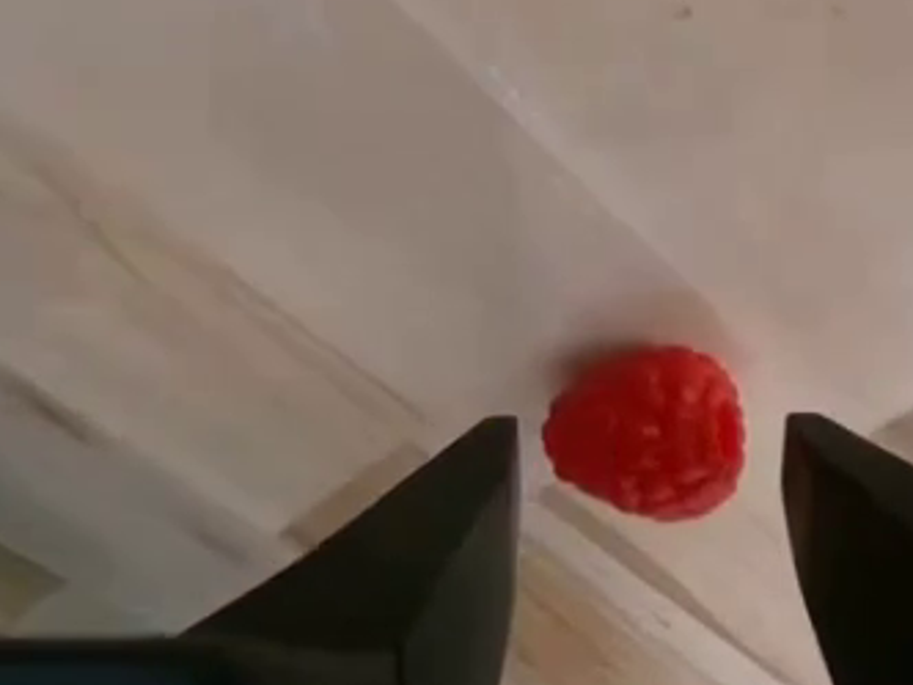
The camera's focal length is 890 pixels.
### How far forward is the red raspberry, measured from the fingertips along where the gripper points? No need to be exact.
7 millimeters

